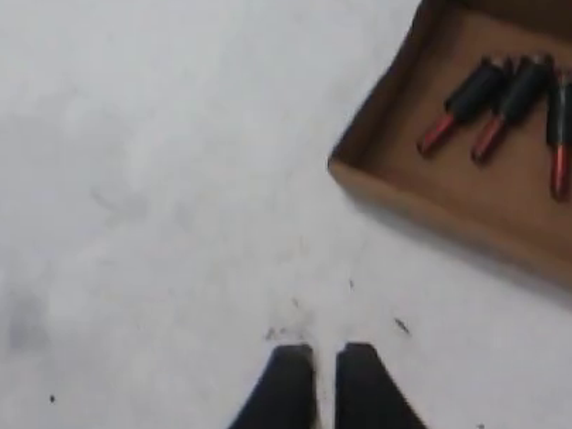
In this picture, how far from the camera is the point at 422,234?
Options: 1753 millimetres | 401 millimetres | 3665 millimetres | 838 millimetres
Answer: 401 millimetres
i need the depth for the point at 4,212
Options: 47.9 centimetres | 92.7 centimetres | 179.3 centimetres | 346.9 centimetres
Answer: 47.9 centimetres
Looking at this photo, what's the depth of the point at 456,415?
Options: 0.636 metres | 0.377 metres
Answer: 0.377 metres
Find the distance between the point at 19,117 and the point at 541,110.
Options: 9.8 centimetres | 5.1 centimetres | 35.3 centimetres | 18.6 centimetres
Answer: 35.3 centimetres
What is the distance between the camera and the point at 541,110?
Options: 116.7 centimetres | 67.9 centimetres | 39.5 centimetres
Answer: 39.5 centimetres
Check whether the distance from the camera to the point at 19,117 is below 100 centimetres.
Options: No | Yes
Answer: Yes
